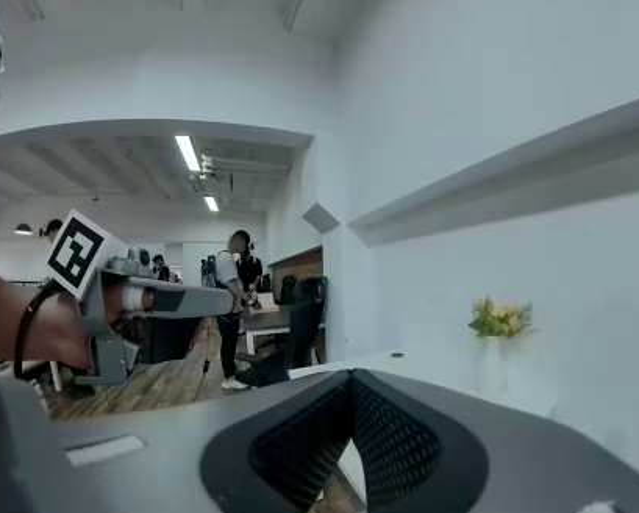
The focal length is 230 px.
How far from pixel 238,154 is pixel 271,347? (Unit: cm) 330.0
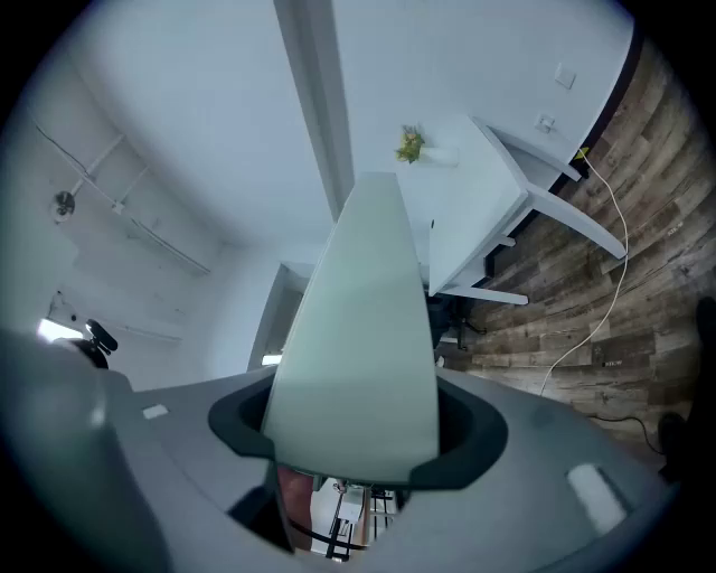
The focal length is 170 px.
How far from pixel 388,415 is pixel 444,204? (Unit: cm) 112.9
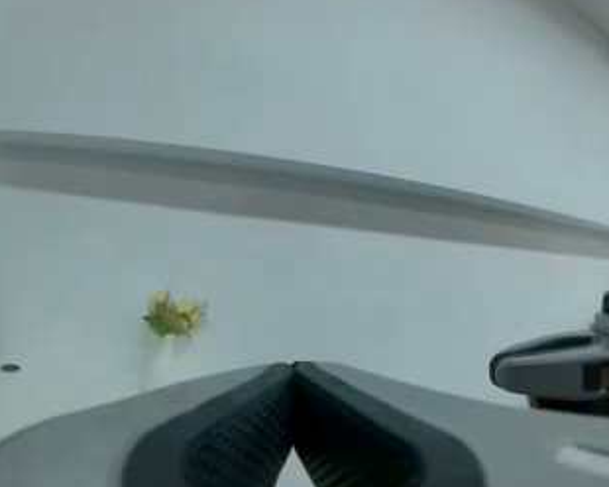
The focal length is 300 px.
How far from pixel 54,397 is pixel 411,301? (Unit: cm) 121.2
